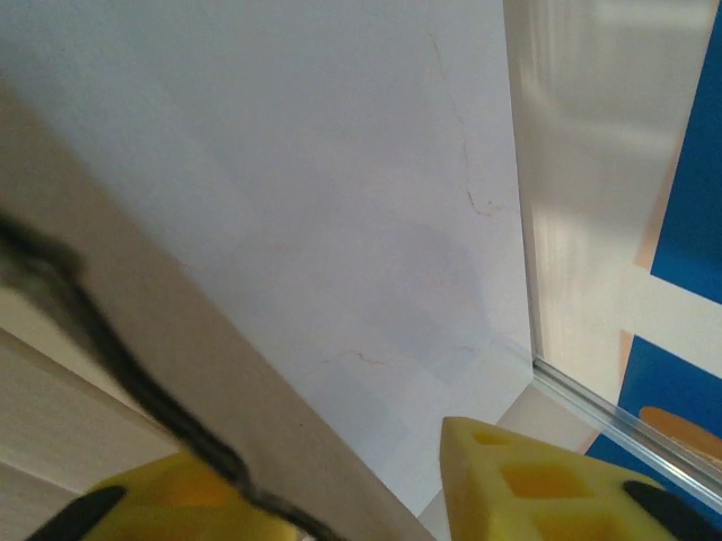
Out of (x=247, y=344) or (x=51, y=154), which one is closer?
(x=51, y=154)

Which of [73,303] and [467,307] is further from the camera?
[467,307]

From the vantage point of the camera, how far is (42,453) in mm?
238

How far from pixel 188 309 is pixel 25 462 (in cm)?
11.4

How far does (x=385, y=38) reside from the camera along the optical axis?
26.2cm

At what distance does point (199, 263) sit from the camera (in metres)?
0.249

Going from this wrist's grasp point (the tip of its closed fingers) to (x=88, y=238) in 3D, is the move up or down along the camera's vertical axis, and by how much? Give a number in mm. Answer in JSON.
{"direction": "up", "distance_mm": 50}

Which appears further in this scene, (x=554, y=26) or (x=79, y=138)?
(x=554, y=26)

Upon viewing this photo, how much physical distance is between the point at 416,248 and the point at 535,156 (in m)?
0.158

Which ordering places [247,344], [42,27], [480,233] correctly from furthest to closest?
[480,233] → [247,344] → [42,27]

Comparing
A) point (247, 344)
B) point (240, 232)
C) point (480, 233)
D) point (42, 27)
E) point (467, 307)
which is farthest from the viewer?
point (467, 307)

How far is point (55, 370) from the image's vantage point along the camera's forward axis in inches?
8.74

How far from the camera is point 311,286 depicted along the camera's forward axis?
31.6 cm

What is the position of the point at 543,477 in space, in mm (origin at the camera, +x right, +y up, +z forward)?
(29, -33, 71)

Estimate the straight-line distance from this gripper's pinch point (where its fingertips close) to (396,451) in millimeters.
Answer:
484

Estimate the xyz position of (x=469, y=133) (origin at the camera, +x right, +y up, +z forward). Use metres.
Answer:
(0.087, 0.110, 0.356)

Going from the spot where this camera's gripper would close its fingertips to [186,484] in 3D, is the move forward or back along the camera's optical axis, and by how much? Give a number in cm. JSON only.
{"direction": "back", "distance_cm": 2.4}

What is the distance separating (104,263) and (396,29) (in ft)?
0.685

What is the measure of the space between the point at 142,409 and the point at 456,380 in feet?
1.281

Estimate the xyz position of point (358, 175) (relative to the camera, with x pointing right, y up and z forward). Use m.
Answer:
(-0.002, 0.063, 0.297)

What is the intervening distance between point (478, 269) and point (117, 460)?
1.172 ft

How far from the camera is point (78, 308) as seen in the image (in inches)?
8.47

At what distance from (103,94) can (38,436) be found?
0.592ft

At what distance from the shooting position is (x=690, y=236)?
1.185ft

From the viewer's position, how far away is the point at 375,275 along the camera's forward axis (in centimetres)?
35.8

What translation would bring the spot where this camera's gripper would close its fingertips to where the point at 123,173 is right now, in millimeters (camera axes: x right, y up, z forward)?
(-111, 79, 109)

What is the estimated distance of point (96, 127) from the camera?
18.7 centimetres
